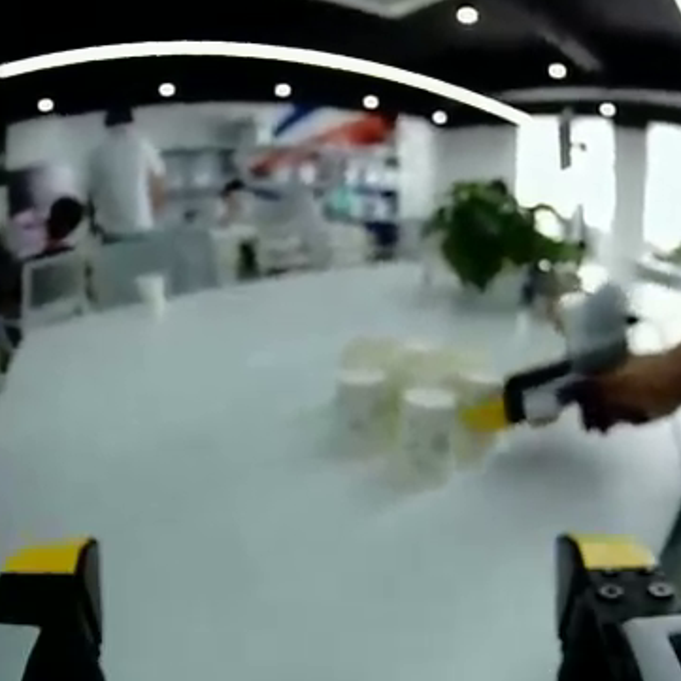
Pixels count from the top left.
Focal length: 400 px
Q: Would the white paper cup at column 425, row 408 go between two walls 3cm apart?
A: No.
